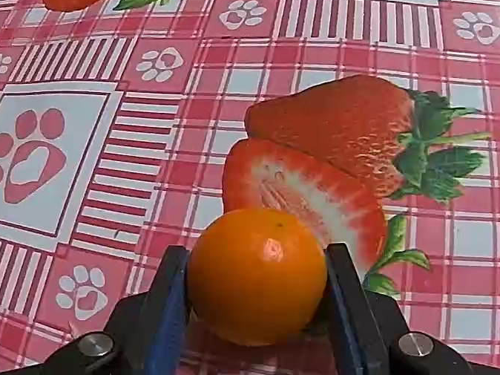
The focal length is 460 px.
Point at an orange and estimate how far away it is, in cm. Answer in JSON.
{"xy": [257, 267], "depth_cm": 9.9}
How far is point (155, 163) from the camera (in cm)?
15.6
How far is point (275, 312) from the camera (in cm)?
9.8
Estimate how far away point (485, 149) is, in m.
0.14
